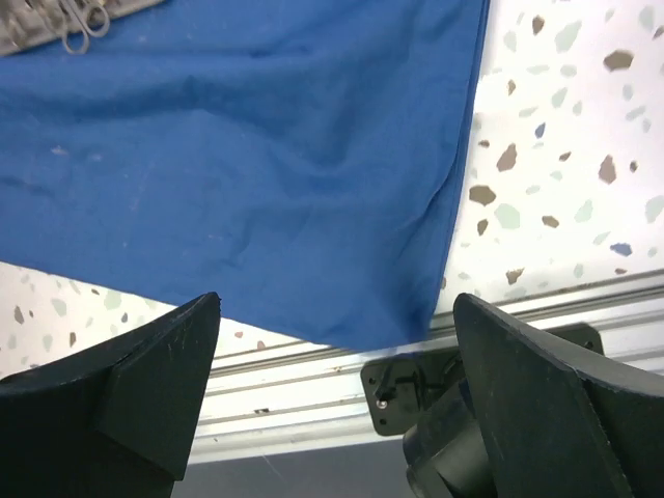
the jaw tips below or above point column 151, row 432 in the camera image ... above
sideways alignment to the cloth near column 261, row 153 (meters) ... left: 0.069
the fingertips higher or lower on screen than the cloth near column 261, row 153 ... lower
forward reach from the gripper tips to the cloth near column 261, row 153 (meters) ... 0.222
